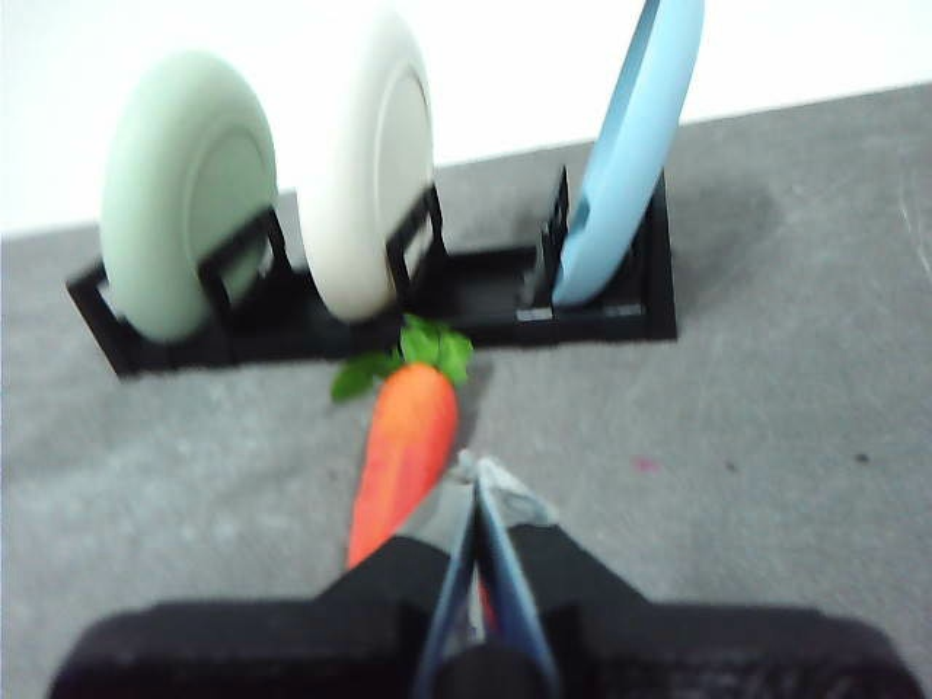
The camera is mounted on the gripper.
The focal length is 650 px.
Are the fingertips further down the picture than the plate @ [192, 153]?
yes
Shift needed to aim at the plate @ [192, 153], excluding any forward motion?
17.2 centimetres left and 3.7 centimetres up
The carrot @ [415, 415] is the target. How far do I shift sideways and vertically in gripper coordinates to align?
2.9 centimetres left and 7.3 centimetres down
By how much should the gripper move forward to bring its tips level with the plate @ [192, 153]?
30.1 centimetres
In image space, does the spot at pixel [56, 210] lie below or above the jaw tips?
above
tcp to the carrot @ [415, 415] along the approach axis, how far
16.7 centimetres
